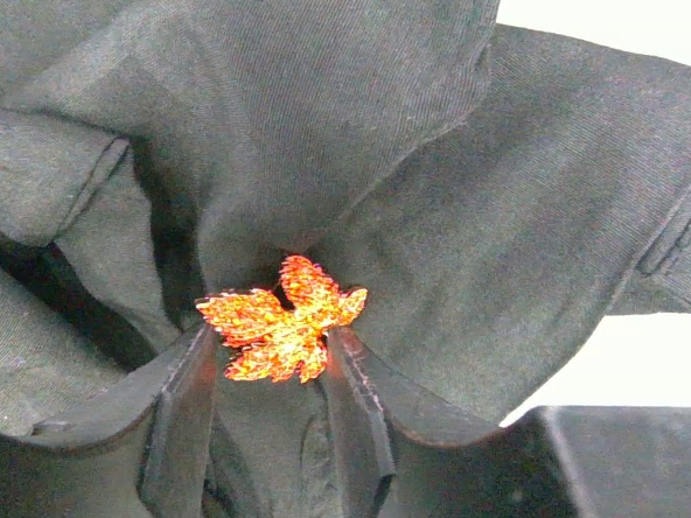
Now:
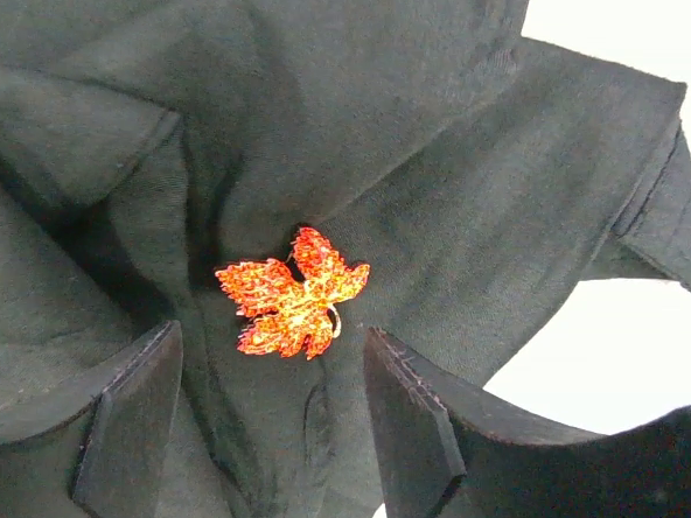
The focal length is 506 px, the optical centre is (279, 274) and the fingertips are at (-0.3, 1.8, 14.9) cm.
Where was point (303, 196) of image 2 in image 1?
[279, 223]
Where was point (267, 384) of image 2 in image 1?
[261, 411]
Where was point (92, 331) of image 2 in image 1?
[55, 365]
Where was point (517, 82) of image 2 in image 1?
[524, 87]
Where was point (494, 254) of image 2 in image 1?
[501, 287]
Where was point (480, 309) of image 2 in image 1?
[487, 346]
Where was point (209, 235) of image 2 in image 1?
[184, 263]
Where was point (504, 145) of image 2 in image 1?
[511, 161]
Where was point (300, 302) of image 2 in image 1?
[291, 330]
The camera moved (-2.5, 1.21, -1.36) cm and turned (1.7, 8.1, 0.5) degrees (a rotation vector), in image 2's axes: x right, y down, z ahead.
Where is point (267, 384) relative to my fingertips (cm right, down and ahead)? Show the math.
In image 1: (261, 411)
Lens distortion: small
Corrected for the turn = (261, 411) rotated by (-1.7, -8.1, -0.5) degrees = (189, 430)
Parallax in x = 189 − 267 = -78 px
Pixels from centre = 189 − 279 = -90 px
Depth = (focal length × move right − pixels from centre × move ahead) / parallax = (506 × (-2.5) − (-90) × (-1.36)) / (-78) = (-1265 − 122.4) / (-78) = -1387.4 / (-78) = 17.8 cm
Right of the camera = (x − centre x) × depth / focal length = (267 − 279) × 17.8 / 506 = -0.4 cm
Down from the camera = (y − centre y) × depth / focal length = (384 − 274) × 17.8 / 506 = 3.9 cm
Offset = (right, down, depth) − fingertips = (-0.4, 3.9, 17.8) − (-0.3, 1.8, 14.9) = (-0.1, 2.1, 2.9) cm
Between the fingers? no
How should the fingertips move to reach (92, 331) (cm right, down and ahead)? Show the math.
In image 1: (55, 365)
Lens distortion: small
Corrected for the turn = (55, 365) rotated by (-1.7, -8.1, -0.5) degrees = (-38, 391)
Parallax in x = -38 − 92 = -130 px
Pixels from centre = -38 − 279 = -317 px
Depth = (focal length × move right − pixels from centre × move ahead) / parallax = (506 × (-2.5) − (-317) × (-1.36)) / (-130) = (-1265 − 431.12) / (-130) = -1696.12 / (-130) = 13.0 cm
Right of the camera = (x − centre x) × depth / focal length = (92 − 279) × 13.0 / 506 = -4.8 cm
Down from the camera = (y − centre y) × depth / focal length = (331 − 274) × 13.0 / 506 = 1.5 cm
Offset = (right, down, depth) − fingertips = (-4.8, 1.5, 13.0) − (-0.3, 1.8, 14.9) = (-4.5, -0.3, -1.9) cm
Between the fingers? maybe
